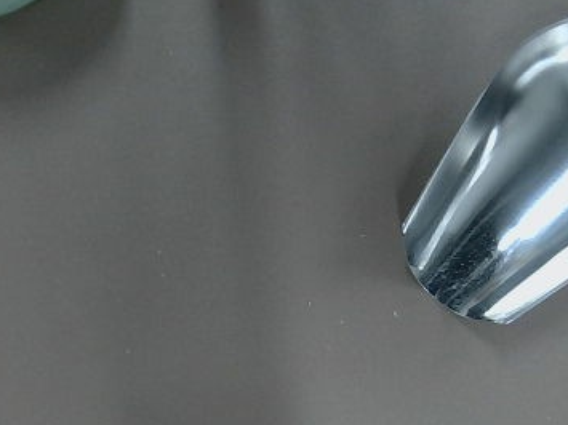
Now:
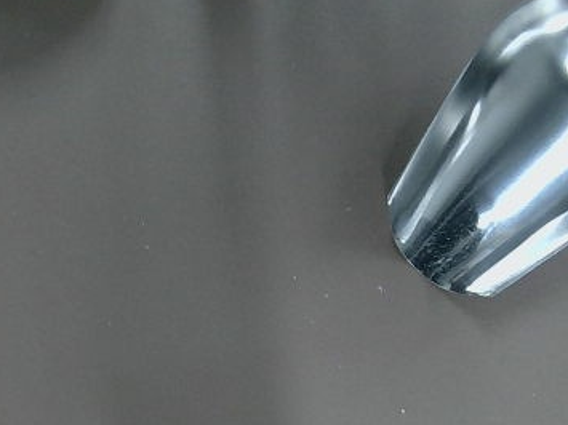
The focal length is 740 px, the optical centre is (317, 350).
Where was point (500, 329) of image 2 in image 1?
[515, 354]
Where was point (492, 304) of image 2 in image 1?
[508, 329]
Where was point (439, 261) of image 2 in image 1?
[454, 286]
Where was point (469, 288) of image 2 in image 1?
[486, 314]
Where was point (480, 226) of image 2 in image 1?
[496, 251]
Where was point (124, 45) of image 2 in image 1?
[137, 74]
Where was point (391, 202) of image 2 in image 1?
[406, 229]
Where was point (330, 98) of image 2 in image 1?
[344, 125]
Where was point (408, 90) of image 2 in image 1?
[422, 116]
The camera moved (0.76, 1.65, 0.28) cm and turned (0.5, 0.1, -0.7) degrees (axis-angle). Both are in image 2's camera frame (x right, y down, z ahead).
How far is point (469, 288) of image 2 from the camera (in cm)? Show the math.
In image 1: (486, 314)
Lens distortion: small
Without the rotation = (486, 314) rotated by (-0.5, -0.1, 0.7) degrees = (485, 323)
Disparity in y = 323 - 288 = 35 px
Pixels from centre = 323 - 350 = -27 px
Depth = (focal length * move down - pixels from centre * move ahead) / disparity = (740 * 1.65 - (-27) * 0.28) / 35 = (1221 - (-7.56)) / 35 = 1228.56 / 35 = 35.1 cm
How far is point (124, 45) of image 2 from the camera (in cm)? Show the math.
In image 1: (137, 74)
Lens distortion: small
Without the rotation = (137, 74) rotated by (-0.5, -0.1, 0.7) degrees = (140, 79)
Disparity in y = 79 - 45 = 34 px
Pixels from centre = 79 - 350 = -271 px
Depth = (focal length * move down - pixels from centre * move ahead) / disparity = (740 * 1.65 - (-271) * 0.28) / 34 = (1221 - (-75.88)) / 34 = 1296.88 / 34 = 38.1 cm
